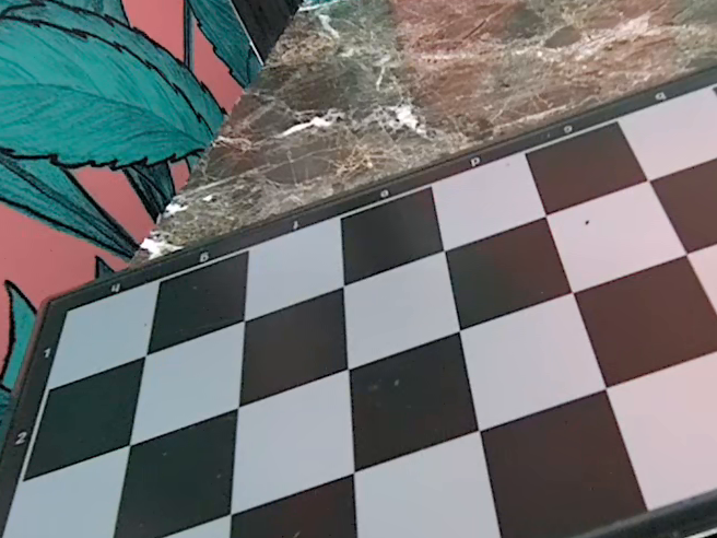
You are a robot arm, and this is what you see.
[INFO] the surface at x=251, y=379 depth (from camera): 220mm
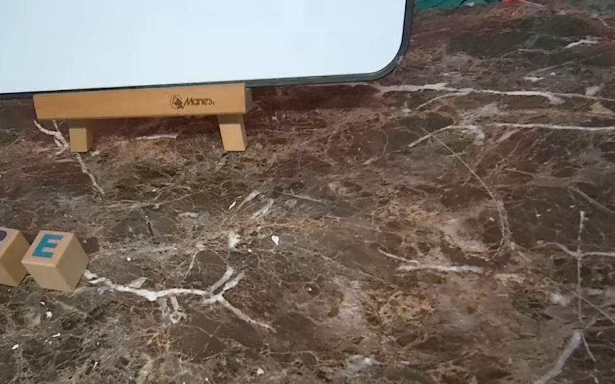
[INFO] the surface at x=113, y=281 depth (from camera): 281mm
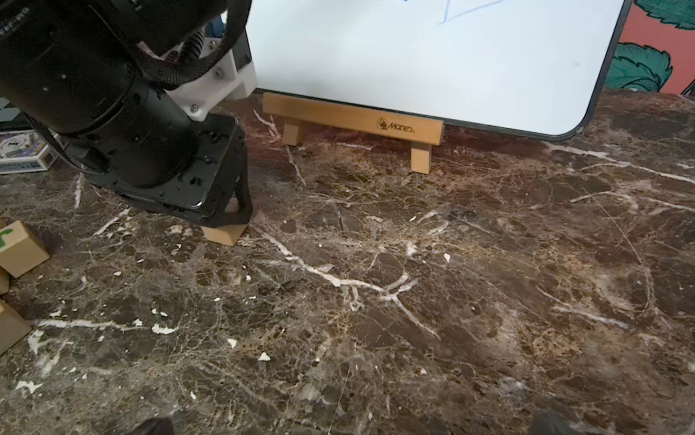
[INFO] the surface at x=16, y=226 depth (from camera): 315mm
